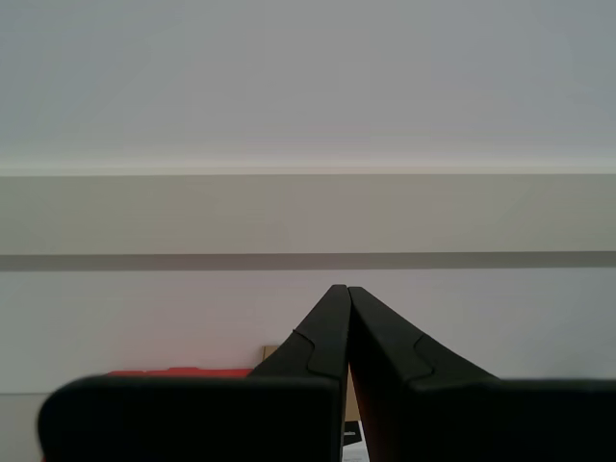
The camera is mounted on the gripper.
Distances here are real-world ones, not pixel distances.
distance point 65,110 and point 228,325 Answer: about 20.9 cm
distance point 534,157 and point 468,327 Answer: about 15.8 cm
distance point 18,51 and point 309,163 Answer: about 21.4 cm
